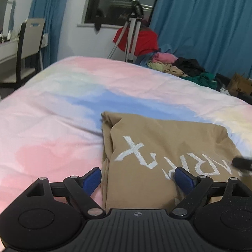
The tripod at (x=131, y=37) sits 1.0m from the camera.
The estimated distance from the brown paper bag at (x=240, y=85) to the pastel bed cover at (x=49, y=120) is 2.0m.
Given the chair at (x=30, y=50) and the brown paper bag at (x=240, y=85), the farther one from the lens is the brown paper bag.
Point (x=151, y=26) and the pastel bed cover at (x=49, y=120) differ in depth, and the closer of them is the pastel bed cover at (x=49, y=120).
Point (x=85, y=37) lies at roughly 1.5m from the camera.
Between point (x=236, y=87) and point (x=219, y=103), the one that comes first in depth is point (x=219, y=103).
